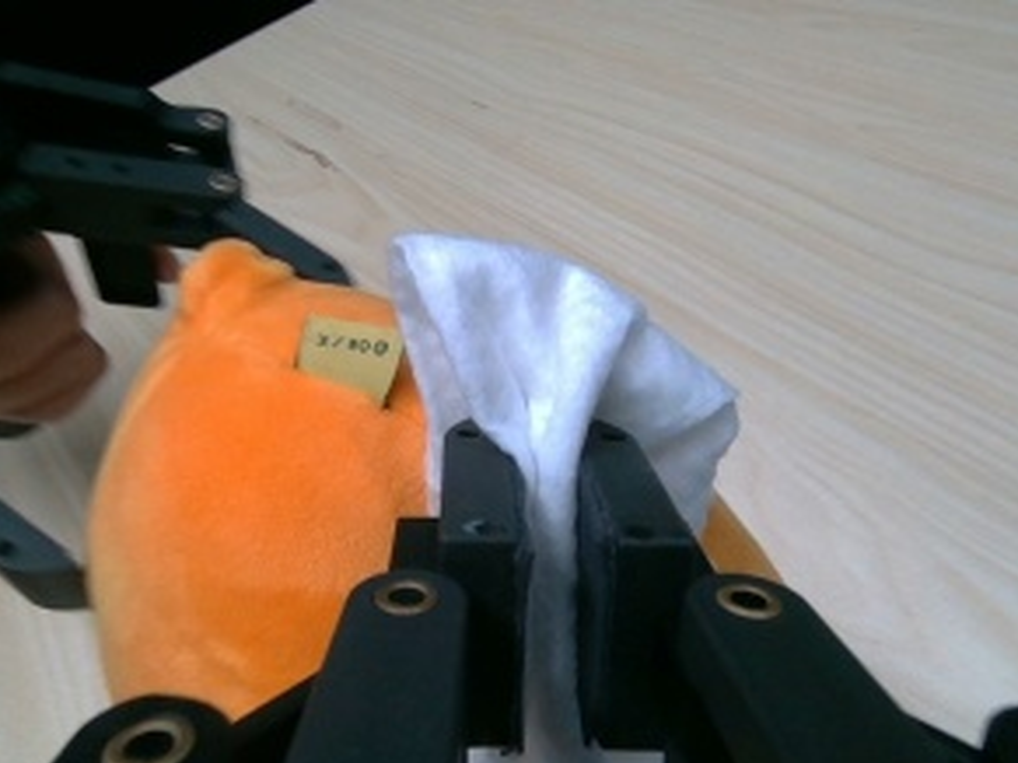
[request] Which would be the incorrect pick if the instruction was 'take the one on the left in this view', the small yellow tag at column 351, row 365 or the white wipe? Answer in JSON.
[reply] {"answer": "the white wipe"}
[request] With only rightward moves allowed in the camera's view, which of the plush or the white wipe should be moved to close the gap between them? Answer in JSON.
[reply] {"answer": "the plush"}
